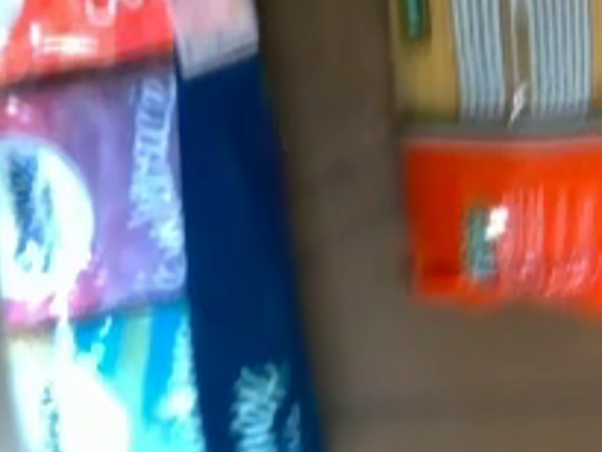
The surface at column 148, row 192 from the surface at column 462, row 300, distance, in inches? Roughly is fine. 5 inches.
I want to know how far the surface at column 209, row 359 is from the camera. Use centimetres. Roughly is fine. 22 centimetres.
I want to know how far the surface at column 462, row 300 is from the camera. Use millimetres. 296 millimetres.
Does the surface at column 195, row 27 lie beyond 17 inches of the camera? No.
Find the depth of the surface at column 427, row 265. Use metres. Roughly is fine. 0.27 metres.
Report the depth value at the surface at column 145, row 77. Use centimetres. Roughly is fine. 20 centimetres.
